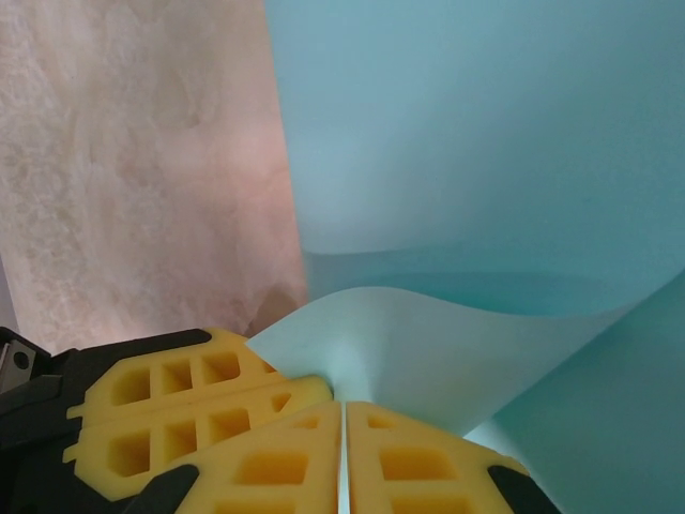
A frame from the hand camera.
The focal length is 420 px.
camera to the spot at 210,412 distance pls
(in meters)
0.105 m.
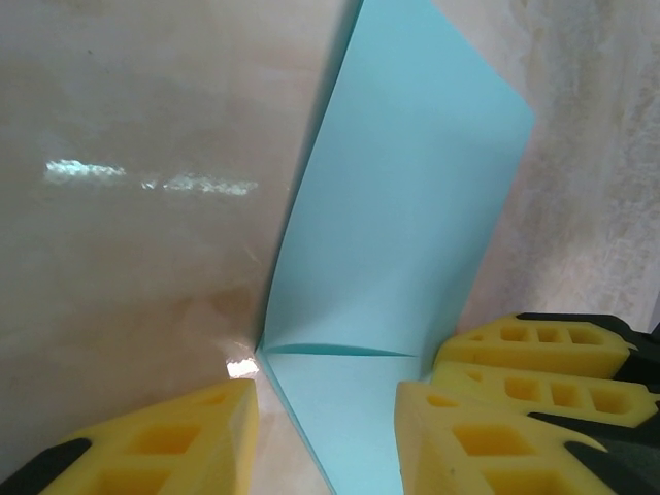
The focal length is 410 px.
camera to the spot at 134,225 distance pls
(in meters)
0.072 m.
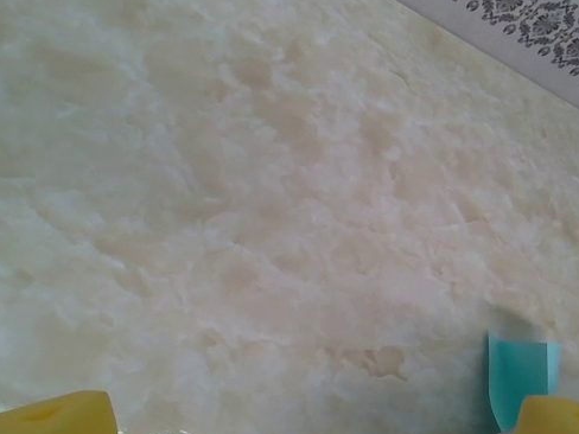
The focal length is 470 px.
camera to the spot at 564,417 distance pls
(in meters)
0.074 m.
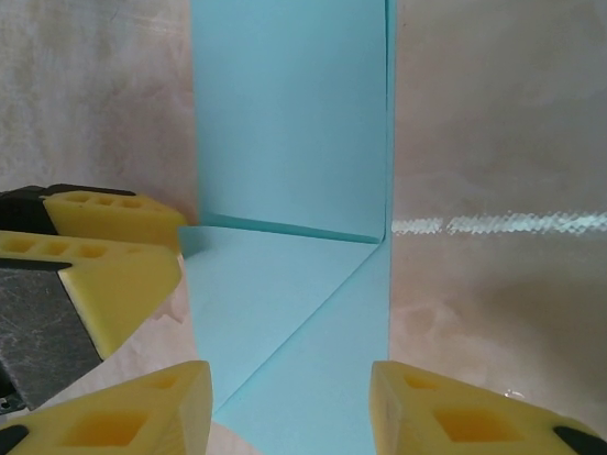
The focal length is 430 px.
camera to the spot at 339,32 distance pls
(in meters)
0.129 m.
